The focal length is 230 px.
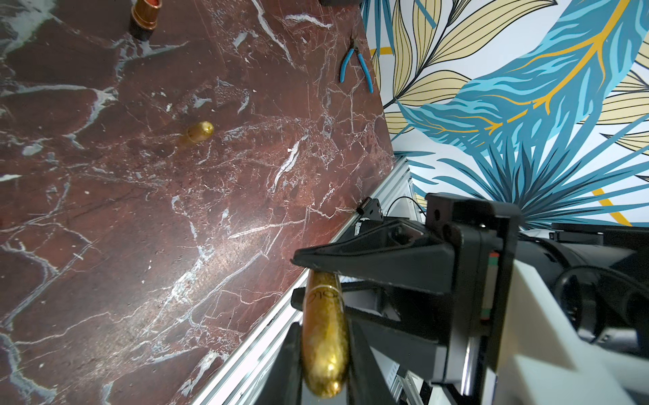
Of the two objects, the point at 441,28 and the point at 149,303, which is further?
the point at 441,28

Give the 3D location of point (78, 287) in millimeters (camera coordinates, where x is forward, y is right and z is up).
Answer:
(221, -240, -78)

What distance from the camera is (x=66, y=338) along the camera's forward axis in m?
0.216

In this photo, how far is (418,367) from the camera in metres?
0.110

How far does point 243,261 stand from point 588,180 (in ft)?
2.377

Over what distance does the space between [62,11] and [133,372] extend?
0.348 m

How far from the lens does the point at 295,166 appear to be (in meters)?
0.413

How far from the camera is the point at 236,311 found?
13.29 inches

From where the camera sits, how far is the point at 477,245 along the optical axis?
102 mm

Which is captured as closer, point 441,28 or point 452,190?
point 441,28

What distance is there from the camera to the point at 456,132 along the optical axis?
60.5 cm

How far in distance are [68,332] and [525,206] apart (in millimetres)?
868

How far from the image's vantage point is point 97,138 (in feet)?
0.748

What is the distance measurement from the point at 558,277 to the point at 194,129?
0.307 metres

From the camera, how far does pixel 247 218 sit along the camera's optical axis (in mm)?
347

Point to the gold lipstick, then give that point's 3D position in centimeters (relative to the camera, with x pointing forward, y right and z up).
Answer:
(324, 333), at (7.7, 0.0, -4.2)

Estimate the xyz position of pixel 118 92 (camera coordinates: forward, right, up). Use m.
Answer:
(0.239, -0.216, 0.108)

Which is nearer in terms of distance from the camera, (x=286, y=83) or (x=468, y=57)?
(x=286, y=83)
